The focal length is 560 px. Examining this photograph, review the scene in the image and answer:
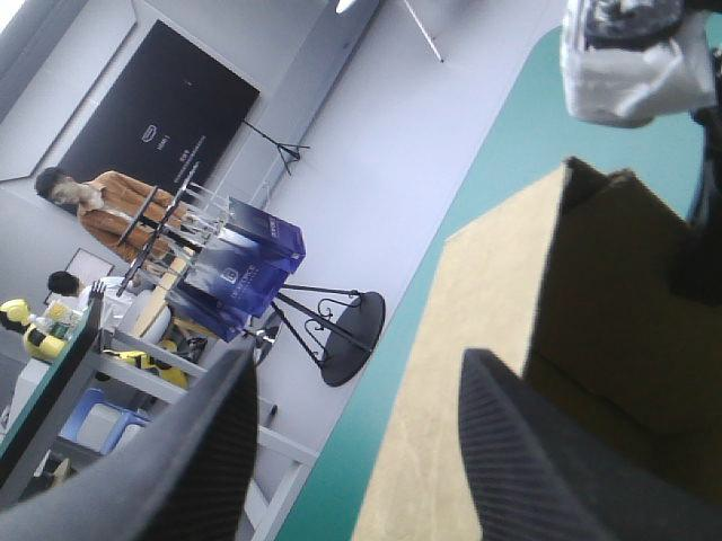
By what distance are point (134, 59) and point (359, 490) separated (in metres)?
4.959

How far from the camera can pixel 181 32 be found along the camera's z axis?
476.1 cm

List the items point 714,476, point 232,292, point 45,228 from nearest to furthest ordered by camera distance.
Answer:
point 714,476 → point 232,292 → point 45,228

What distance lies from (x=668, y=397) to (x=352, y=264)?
8.381 feet

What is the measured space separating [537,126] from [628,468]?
596mm

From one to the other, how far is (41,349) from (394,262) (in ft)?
5.851

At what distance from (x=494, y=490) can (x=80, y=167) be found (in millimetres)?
5248

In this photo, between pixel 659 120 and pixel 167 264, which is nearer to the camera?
pixel 659 120

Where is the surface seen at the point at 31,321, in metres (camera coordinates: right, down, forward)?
(-1.636, 0.396, 2.833)

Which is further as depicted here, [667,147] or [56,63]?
[56,63]

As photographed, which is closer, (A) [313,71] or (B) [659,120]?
(B) [659,120]

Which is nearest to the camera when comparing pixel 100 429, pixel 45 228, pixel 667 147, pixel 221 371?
pixel 221 371

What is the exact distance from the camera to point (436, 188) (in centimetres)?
257.3

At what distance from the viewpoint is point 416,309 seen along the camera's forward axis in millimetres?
616

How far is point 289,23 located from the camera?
16.188 ft

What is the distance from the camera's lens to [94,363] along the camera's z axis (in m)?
1.691

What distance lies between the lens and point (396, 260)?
2.498m

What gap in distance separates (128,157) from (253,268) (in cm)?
314.2

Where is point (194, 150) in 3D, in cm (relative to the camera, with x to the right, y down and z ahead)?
(-143.4, -82.2, 494.8)

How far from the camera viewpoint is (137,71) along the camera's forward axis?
4767 mm

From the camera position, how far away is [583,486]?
6.9 cm

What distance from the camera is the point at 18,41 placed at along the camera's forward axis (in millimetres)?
4468

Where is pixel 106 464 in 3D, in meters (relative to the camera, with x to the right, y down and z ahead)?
(-0.033, 0.029, 0.074)
